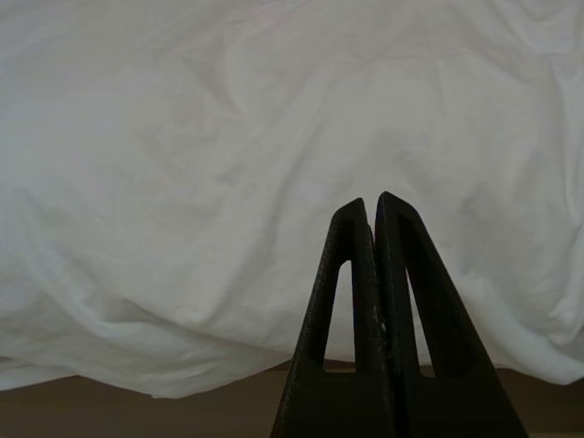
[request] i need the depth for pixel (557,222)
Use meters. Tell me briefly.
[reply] Around 0.393 metres.
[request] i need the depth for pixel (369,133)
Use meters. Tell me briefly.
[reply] Roughly 0.418 metres from the viewpoint.
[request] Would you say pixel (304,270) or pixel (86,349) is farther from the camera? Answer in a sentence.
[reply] Pixel (86,349) is the more distant one.
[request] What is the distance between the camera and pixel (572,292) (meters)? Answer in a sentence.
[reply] Pixel (572,292) sits about 0.397 metres away.
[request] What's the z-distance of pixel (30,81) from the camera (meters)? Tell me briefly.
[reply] 0.536 metres.
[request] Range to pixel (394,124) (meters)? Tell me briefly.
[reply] 0.417 metres or so.
